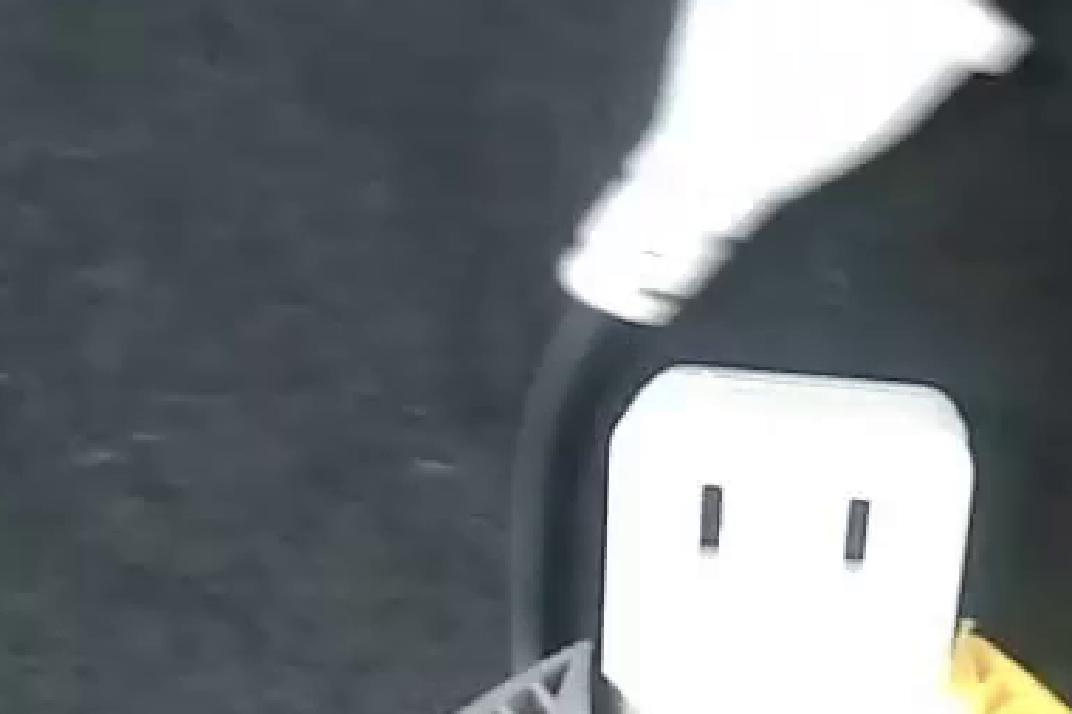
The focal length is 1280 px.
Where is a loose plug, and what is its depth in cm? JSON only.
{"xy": [805, 52], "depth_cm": 10.0}
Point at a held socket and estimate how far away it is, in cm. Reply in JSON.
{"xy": [782, 642], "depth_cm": 11.1}
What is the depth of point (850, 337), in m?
0.114
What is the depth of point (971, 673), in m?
0.117
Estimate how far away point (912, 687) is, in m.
0.112
